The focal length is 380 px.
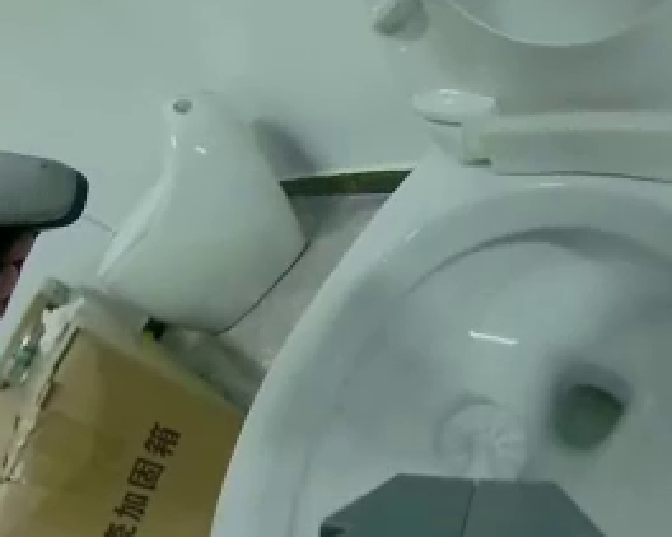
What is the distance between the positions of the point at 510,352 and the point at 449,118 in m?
0.23

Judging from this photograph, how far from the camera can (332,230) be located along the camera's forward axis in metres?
1.31

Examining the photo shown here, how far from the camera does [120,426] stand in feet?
2.23

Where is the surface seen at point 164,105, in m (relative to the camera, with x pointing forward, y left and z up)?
(1.078, 0.473, 0.444)

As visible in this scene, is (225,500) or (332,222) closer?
(225,500)

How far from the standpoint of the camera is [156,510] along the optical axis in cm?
69.7

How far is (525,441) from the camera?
33.6 centimetres

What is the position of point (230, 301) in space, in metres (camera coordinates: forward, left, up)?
(1.271, 0.335, -0.097)

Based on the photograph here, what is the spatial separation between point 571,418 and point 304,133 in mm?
1188

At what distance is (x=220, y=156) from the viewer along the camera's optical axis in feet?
3.65

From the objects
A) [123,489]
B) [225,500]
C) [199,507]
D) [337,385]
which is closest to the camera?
[225,500]

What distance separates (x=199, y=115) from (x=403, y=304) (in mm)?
982

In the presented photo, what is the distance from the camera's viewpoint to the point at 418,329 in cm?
33.9

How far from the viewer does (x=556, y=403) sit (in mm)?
351

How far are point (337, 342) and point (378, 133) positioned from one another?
873 millimetres

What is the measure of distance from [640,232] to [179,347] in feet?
5.21

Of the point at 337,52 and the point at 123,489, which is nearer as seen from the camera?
the point at 123,489

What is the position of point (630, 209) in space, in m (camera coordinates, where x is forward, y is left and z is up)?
(0.213, -0.190, 0.051)

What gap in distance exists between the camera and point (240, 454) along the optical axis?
0.863 ft

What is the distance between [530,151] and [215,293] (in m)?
1.11

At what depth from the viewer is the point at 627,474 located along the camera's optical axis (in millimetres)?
227

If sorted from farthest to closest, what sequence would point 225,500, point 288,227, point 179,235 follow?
point 288,227 → point 179,235 → point 225,500

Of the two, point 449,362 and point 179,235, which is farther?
point 179,235
